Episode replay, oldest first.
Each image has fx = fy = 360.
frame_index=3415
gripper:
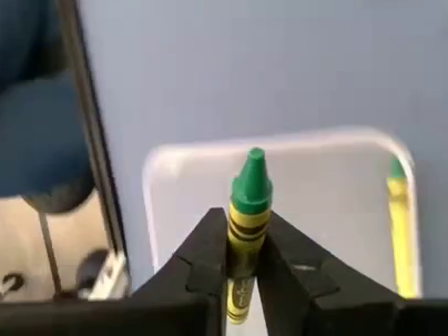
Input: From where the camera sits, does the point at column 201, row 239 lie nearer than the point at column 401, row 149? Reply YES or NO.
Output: YES
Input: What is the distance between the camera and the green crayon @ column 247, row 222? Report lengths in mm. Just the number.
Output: 80
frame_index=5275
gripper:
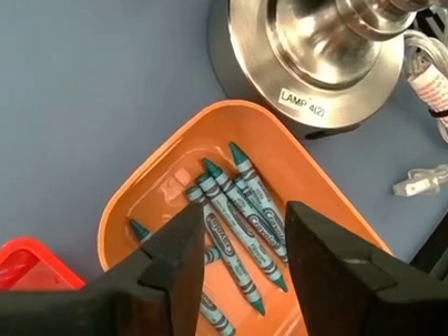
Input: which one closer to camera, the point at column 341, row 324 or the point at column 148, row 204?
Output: point at column 341, row 324
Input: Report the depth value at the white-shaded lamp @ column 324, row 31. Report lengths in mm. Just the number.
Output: 190
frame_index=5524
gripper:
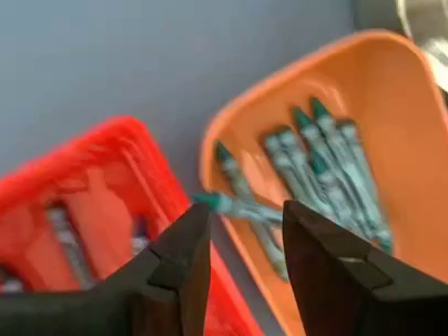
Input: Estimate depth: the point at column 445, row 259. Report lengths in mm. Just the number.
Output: 188
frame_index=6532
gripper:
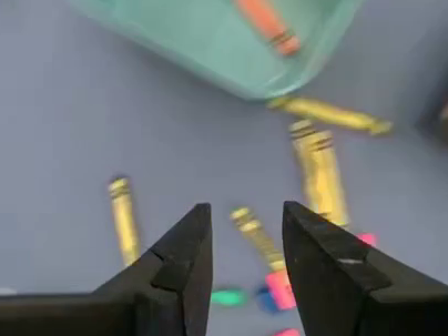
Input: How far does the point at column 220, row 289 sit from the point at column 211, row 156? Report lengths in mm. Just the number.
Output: 98
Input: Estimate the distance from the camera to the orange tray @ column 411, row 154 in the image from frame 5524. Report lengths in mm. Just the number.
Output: 179
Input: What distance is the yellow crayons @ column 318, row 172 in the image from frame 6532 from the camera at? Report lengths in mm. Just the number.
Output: 251
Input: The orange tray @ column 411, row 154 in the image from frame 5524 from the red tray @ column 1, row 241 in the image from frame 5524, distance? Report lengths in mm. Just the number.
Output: 204
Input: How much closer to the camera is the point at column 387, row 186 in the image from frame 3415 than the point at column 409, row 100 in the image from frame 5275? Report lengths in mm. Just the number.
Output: 95
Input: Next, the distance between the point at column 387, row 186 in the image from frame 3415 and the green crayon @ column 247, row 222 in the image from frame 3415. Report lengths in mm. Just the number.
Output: 132
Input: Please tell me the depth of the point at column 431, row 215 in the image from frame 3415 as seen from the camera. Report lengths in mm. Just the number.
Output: 179
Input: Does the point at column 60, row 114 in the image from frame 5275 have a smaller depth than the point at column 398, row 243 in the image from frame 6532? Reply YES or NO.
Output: YES
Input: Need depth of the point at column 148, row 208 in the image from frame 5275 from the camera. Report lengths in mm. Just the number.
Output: 206
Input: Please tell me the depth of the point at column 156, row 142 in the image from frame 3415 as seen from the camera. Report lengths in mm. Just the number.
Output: 273
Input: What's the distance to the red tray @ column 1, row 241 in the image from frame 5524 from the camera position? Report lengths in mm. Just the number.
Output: 170
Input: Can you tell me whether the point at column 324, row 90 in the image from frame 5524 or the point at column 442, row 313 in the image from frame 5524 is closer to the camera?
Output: point at column 442, row 313 in the image from frame 5524
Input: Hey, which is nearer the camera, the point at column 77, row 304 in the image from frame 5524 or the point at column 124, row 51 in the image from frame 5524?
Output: point at column 77, row 304 in the image from frame 5524
